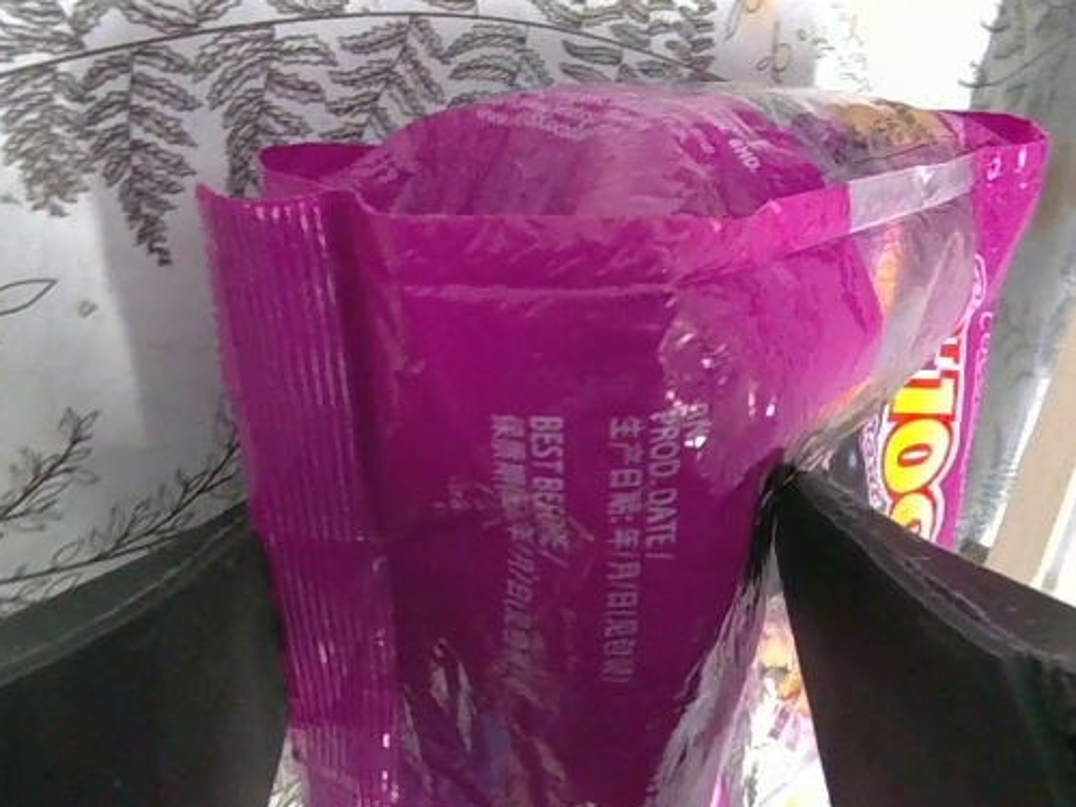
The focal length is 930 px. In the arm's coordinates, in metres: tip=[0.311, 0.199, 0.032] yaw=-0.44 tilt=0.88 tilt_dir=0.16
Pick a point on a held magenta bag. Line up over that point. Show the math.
Held magenta bag: pixel (579, 330)
Where the gripper would land: (546, 495)
Offset right in the picture ≈ -0.022 m (measured parallel to the ground, though from here the point appears right of the landing spot)
Offset up in the picture ≈ 0.043 m
Picture right, in the arm's axes = (cos(yaw), sin(yaw)) = (cos(-0.44), sin(-0.44)) = (0.905, -0.426)
Picture up, in the arm's axes = (-sin(yaw), cos(yaw)) = (0.426, 0.905)
Move = offset right × picture right + offset up × picture up = -0.022 × (0.905, -0.426) + 0.043 × (0.426, 0.905) = (-0.002, 0.048) m
Goal = tip + move = (0.311, 0.199) + (-0.002, 0.048) = (0.309, 0.247) m
Length of the move = √((-0.002)² + 0.048²) = 0.048 m
Lined up before moving (within 0.02 m)? 0.048 ≥ 0.02, so no
